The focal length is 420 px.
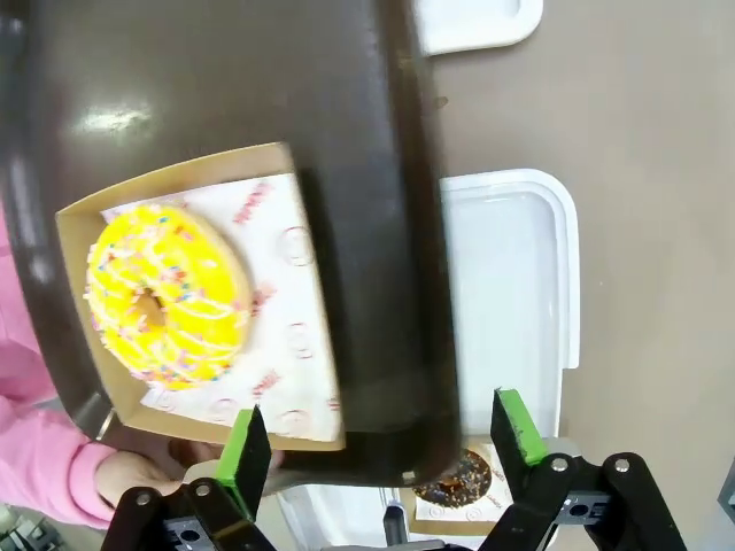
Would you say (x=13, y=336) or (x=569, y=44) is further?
(x=13, y=336)

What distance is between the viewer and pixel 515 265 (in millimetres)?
351

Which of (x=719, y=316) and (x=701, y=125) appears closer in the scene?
(x=701, y=125)

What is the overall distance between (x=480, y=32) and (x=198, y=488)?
34.7 cm

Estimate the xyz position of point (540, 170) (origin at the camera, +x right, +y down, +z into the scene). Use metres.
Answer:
(0.150, -0.095, 0.328)

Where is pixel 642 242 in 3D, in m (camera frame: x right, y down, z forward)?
(0.251, -0.035, 0.319)

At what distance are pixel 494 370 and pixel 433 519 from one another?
21.8 cm

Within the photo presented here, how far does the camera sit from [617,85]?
288mm

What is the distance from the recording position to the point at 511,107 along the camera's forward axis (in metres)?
0.32

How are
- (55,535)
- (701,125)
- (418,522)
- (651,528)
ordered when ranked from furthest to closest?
(55,535) > (418,522) > (701,125) > (651,528)

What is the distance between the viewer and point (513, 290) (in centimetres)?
35.7

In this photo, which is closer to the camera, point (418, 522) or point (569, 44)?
point (569, 44)

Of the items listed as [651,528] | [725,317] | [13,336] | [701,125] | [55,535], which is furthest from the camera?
[55,535]

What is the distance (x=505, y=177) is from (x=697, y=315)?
246 mm

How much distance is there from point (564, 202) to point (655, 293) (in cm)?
13.6

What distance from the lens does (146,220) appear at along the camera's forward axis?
0.17 m

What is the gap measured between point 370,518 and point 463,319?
1.009 feet

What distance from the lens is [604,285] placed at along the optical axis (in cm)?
33.8

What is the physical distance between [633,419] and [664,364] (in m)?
0.07

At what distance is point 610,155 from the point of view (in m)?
0.31

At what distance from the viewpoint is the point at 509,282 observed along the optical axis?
1.169 ft

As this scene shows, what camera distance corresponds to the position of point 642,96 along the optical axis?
28.3cm

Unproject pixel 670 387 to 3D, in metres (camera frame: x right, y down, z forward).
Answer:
(0.318, 0.112, 0.343)
